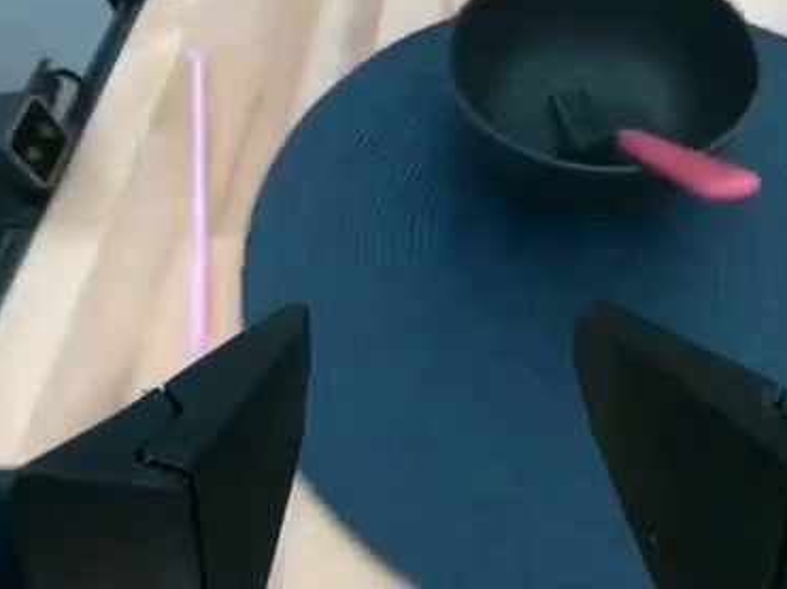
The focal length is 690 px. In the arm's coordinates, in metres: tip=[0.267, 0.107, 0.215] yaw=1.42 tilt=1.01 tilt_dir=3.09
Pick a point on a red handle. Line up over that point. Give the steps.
Red handle: at (717, 181)
Spot straight below the gripper: (482, 564)
Offset right in the picture ≈ 0.096 m
Offset up in the picture ≈ 0.104 m
Picture right, in the arm's axes = (cos(yaw), sin(yaw)) = (cos(1.42), sin(1.42)) = (0.150, 0.989)
Picture up, in the arm's axes = (-sin(yaw), cos(yaw)) = (-0.989, 0.150)
Move = offset right × picture right + offset up × picture up = 0.096 × (0.150, 0.989) + 0.104 × (-0.989, 0.150) = (-0.088, 0.111) m
Goal = tip + move = (0.267, 0.107) + (-0.088, 0.111) = (0.179, 0.218) m
Length of the move = √((-0.088)² + 0.111²) = 0.142 m
Lined up before moving (within 0.02 m)? 0.142 ≥ 0.02, so no
